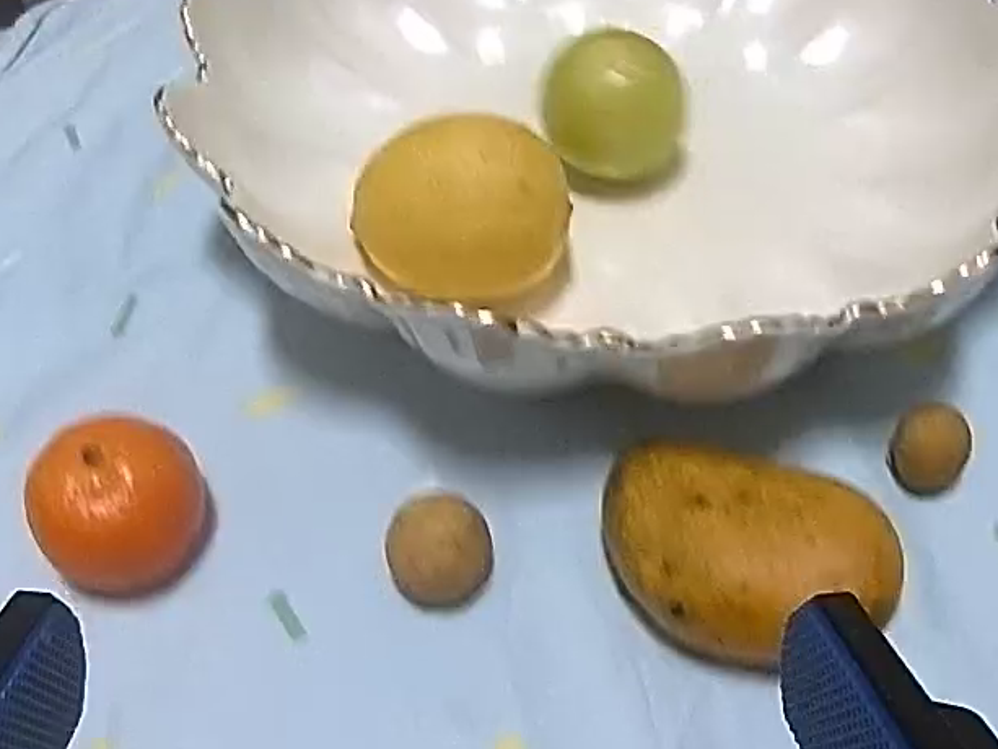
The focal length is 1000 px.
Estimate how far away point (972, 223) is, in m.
0.250
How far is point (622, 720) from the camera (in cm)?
21.4
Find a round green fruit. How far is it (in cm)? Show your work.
Pixel: (611, 103)
Edges: (614, 28), (614, 191)
Span in the image = 191 - 28 = 163 px
Actual span ≈ 5.3 cm
Depth = focal length · actual span / span in the image = 1000 · 5.3 / 163 = 32.5 cm
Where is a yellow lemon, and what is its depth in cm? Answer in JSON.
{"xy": [461, 209], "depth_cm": 25.9}
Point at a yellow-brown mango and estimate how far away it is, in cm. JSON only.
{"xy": [749, 556], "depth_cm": 20.5}
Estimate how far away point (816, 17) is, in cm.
35.2
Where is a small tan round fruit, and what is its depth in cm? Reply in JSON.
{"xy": [440, 551], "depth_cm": 23.1}
